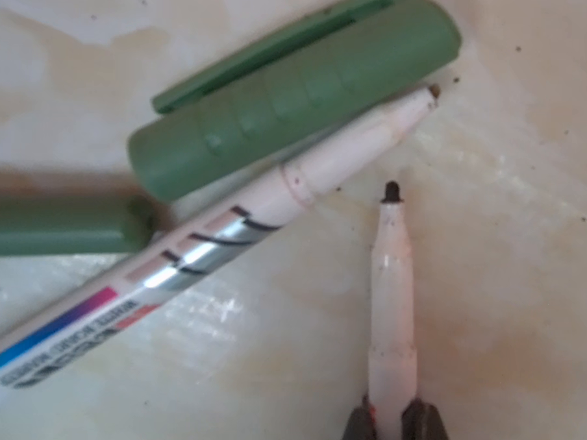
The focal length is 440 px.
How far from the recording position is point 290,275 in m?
0.093

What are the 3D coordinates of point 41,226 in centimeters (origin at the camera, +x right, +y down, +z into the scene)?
(-4.3, 0.0, 9.1)

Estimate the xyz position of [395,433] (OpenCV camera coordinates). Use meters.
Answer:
(0.022, 0.040, 0.090)

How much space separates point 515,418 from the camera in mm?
95

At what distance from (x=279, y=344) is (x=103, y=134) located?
52 mm

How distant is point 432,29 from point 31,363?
0.092m

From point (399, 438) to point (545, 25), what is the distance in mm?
82

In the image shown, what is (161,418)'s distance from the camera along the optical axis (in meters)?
0.107

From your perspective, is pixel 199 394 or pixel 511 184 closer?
pixel 511 184

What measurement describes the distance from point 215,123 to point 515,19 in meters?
0.058

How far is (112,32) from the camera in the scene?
0.085 m

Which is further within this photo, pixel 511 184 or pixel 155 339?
pixel 155 339

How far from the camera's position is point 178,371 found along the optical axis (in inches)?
4.05

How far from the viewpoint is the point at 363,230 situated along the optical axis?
8.8cm

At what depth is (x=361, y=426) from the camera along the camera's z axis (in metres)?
0.085

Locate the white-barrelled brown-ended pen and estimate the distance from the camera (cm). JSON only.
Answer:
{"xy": [390, 296], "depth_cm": 8.7}

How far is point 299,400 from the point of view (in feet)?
0.331
